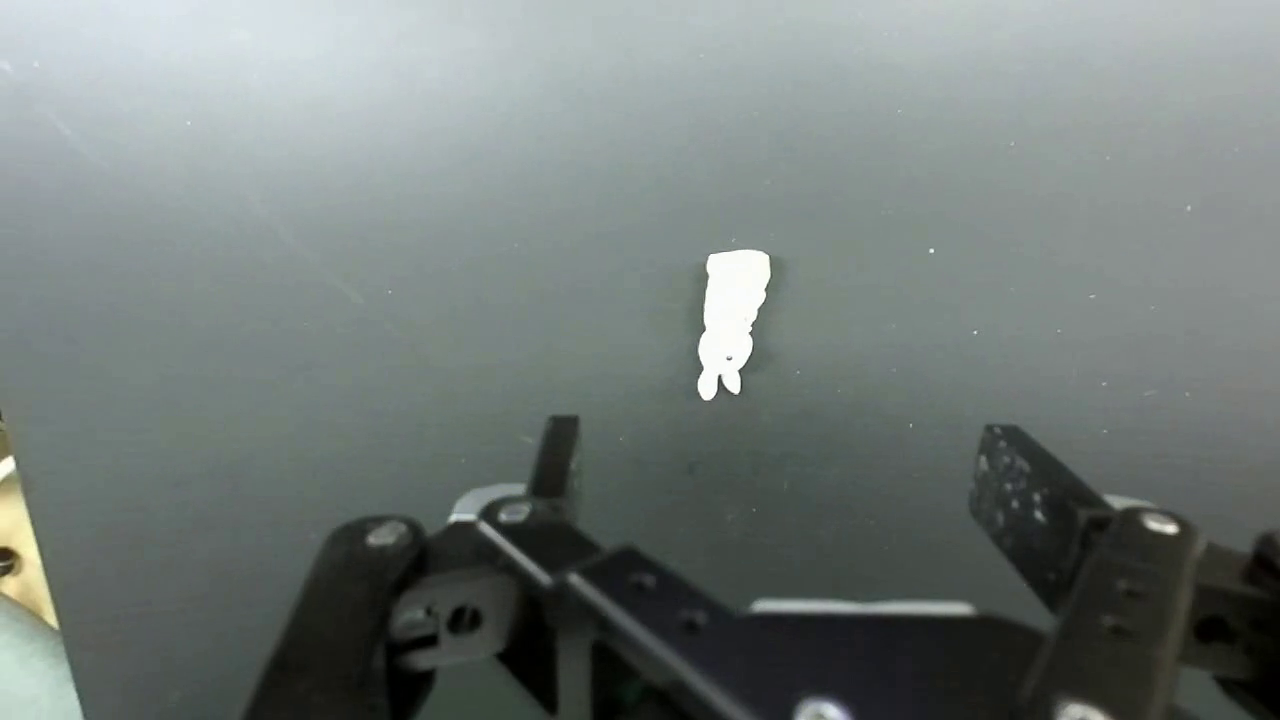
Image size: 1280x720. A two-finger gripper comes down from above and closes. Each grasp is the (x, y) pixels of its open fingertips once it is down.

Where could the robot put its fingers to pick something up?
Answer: [[685, 322], [771, 329]]

